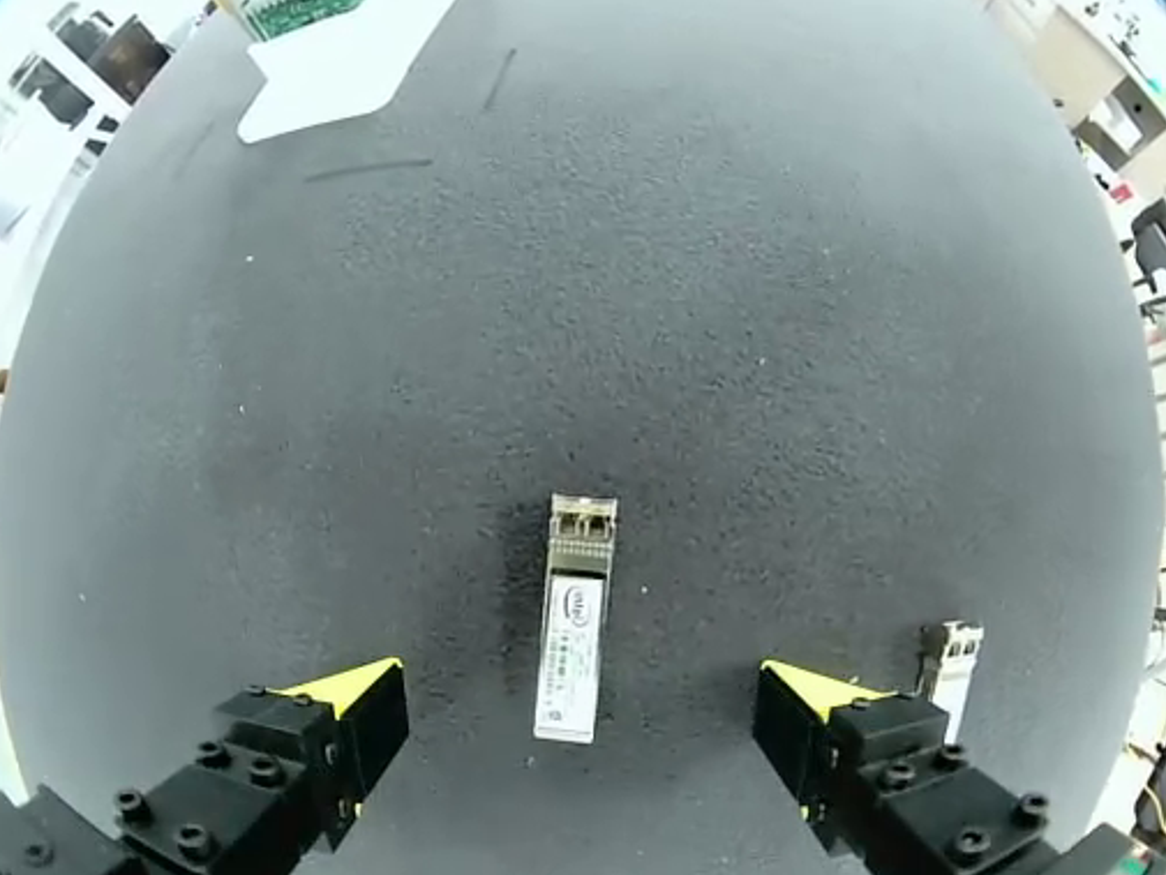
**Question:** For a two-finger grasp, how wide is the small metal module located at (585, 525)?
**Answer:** 1.3 cm

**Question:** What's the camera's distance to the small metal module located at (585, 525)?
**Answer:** 10.4 cm

